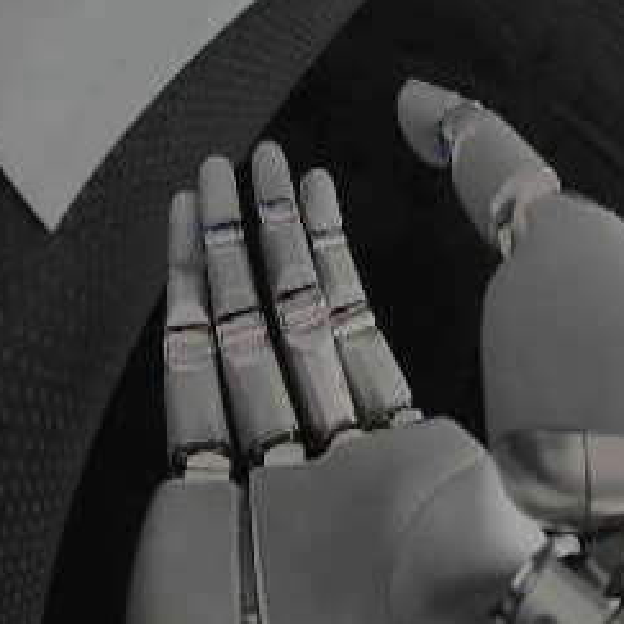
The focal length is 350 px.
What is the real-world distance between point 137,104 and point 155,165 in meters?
0.05

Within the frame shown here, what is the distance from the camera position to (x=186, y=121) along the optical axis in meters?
0.20

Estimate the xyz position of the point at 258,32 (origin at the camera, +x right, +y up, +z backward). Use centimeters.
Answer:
(-4.8, 15.2, -21.3)

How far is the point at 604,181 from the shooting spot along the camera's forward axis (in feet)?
2.26

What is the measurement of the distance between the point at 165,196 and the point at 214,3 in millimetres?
105

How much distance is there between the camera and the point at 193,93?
0.19m

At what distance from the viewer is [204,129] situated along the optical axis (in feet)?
0.73

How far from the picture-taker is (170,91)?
17.3 cm

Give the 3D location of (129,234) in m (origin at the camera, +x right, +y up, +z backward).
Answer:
(-0.114, 0.032, -0.203)

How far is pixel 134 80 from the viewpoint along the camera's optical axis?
0.453 ft

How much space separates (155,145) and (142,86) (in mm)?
42

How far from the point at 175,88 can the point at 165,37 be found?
1.47 inches

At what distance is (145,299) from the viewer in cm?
25.5

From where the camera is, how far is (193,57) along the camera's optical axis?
17.2cm

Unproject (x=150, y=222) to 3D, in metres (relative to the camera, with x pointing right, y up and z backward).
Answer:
(-0.108, 0.041, -0.217)

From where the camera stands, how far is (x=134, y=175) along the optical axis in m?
0.18
